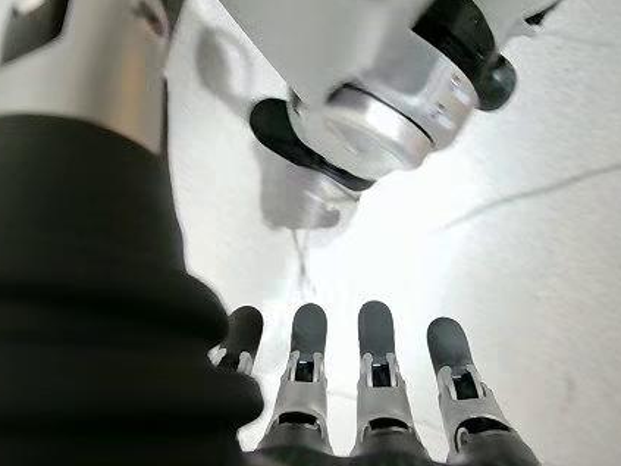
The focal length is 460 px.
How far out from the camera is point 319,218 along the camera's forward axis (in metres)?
0.58

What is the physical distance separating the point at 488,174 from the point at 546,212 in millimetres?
87

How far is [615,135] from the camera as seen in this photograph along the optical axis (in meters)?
0.57

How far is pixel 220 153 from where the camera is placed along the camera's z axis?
1.880 ft

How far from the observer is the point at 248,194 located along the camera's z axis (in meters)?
0.57

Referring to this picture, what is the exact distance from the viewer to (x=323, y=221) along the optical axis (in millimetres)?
576

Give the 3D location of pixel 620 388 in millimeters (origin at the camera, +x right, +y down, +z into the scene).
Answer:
(387, 194, 576)

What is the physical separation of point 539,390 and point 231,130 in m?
0.50

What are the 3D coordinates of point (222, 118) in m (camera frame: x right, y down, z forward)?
(-0.109, -0.142, 0.576)

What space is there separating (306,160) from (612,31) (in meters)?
0.42

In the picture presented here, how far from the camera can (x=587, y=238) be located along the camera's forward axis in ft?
1.89

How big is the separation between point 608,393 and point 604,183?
26.2cm

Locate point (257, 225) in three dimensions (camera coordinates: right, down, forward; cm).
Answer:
(-6.5, -0.9, 57.1)

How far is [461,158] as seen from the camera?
1.897ft

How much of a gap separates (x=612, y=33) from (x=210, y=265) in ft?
1.90

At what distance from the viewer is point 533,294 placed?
0.58 m

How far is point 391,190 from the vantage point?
1.899 feet

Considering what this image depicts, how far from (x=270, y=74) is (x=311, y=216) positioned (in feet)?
0.61
